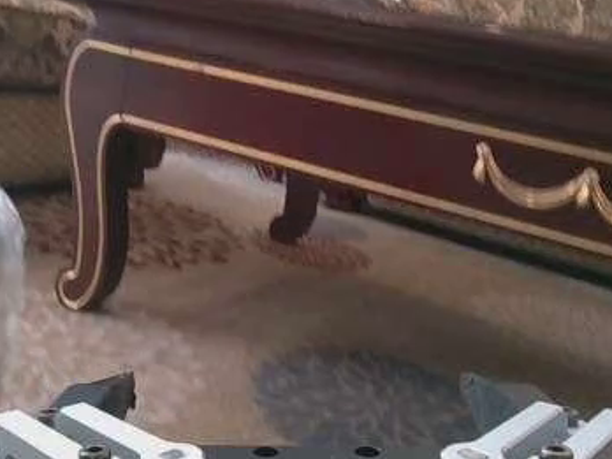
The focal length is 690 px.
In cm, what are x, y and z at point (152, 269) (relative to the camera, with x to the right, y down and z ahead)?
(-29.3, 7.7, 129.5)

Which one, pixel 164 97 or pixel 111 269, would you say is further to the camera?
pixel 111 269

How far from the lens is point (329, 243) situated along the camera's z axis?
174.4 centimetres

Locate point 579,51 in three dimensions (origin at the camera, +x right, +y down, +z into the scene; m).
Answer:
(0.261, -0.170, 0.672)

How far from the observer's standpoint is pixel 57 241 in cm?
133.9

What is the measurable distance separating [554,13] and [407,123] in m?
1.827

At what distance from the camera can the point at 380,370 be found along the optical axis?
42.33 inches

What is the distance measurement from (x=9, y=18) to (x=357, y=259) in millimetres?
916

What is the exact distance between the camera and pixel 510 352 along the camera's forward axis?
126.9cm

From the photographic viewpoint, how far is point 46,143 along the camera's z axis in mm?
1539

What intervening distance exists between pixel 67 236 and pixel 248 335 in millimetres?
500

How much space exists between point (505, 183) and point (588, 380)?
61.9 cm

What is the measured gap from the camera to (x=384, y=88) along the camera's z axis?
2.582 ft

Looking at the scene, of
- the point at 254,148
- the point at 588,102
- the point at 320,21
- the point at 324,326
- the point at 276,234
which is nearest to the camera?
the point at 588,102

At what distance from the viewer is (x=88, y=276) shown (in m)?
1.028

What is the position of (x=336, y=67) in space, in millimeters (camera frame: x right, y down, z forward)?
(35, -189, 806)

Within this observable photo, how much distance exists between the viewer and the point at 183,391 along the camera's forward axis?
34.92 inches

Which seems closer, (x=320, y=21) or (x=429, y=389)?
(x=320, y=21)

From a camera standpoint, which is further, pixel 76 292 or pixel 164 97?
pixel 76 292

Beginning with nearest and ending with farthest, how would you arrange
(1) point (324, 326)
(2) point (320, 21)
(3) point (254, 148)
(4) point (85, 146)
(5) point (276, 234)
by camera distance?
(2) point (320, 21) → (3) point (254, 148) → (4) point (85, 146) → (1) point (324, 326) → (5) point (276, 234)

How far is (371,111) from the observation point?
0.799 meters

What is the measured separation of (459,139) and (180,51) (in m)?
0.383

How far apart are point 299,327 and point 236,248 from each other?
0.405 metres
